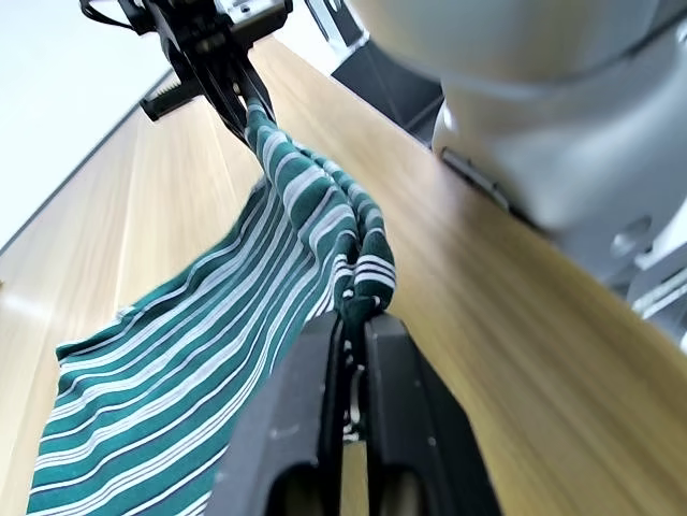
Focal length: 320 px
The camera depth at the spot at pixel (629,138) is 12.2 centimetres.
The spot at pixel (524,427) has a depth from the camera of 11.7 centimetres.
Going straight from the spot at pixel (193,194) to the spot at pixel (524,427) covers 36.6 centimetres.
The image puts the spot at pixel (193,194) at a depth of 35.8 centimetres.
